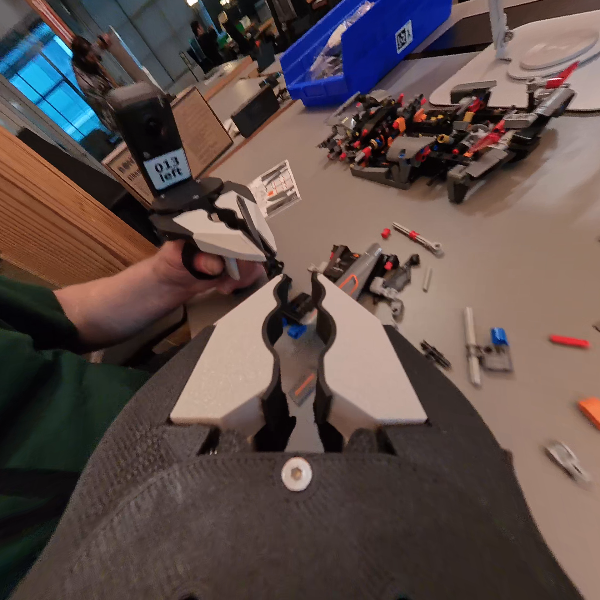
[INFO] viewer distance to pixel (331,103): 52.7 cm
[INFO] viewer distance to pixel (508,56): 32.1 cm
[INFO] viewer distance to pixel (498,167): 24.5 cm
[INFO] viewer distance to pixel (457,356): 17.5 cm
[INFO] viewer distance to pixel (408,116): 28.4 cm
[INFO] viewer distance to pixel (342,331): 9.1 cm
